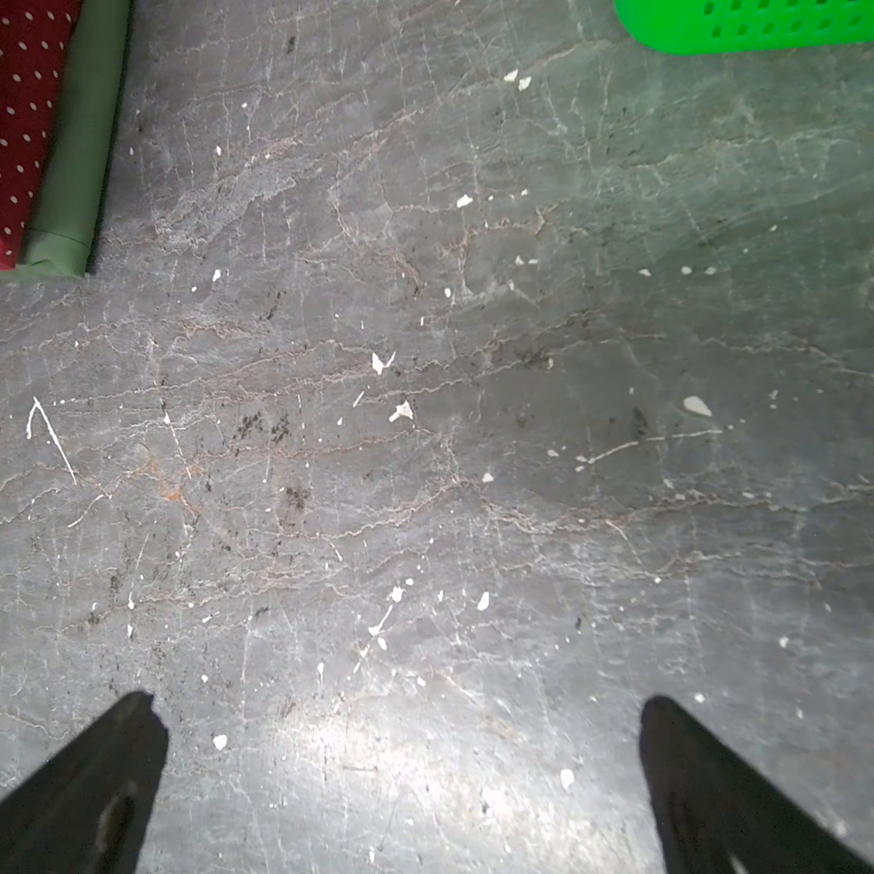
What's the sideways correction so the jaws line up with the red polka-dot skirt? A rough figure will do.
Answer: 21 centimeters left
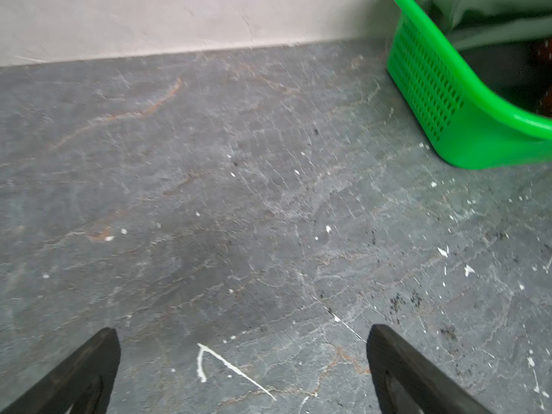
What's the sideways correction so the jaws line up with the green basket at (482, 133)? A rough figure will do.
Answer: 23 centimeters right
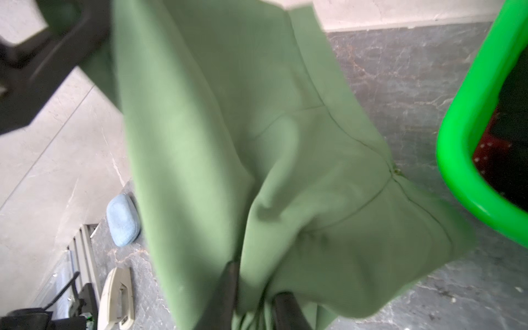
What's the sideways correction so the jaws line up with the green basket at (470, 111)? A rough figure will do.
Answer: 16 centimeters right
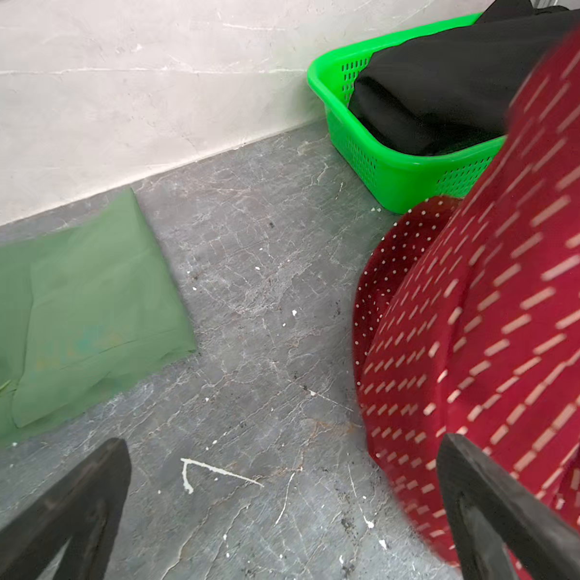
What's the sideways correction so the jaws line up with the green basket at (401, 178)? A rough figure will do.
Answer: 12 centimeters right
